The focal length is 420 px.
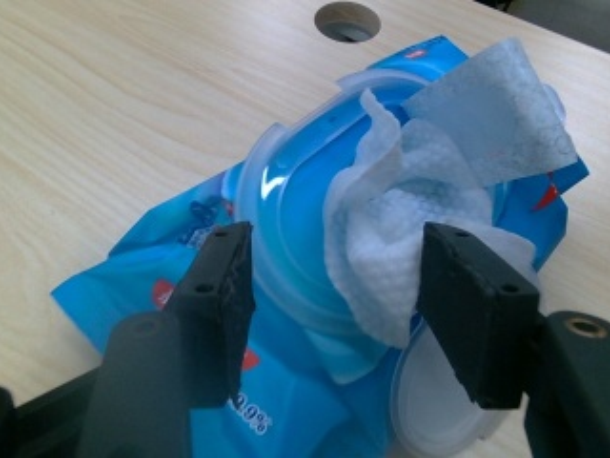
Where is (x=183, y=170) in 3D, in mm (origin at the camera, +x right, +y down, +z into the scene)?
(-68, -33, 231)

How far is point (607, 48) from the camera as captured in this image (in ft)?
4.651

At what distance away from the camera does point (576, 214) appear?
231mm

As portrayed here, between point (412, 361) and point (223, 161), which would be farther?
point (223, 161)

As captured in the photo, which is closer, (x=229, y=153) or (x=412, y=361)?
(x=412, y=361)

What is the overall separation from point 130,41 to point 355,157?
22.9 centimetres

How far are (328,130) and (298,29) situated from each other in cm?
19.7

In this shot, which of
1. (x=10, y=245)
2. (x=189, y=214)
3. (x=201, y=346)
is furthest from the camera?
(x=10, y=245)

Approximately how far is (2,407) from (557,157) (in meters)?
0.136

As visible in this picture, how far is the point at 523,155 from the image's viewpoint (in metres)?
0.120

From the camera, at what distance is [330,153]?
5.33 inches

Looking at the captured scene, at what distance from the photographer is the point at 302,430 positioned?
0.135 meters

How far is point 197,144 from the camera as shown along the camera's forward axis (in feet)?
0.793

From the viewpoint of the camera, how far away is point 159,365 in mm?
60

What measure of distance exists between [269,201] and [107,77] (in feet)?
0.667

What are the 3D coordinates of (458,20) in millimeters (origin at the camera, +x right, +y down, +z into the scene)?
(117, -159, 315)

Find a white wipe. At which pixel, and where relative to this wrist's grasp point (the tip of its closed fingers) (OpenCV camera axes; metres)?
(429, 180), offset (0.034, -0.025, 0.026)

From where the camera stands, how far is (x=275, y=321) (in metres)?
0.145
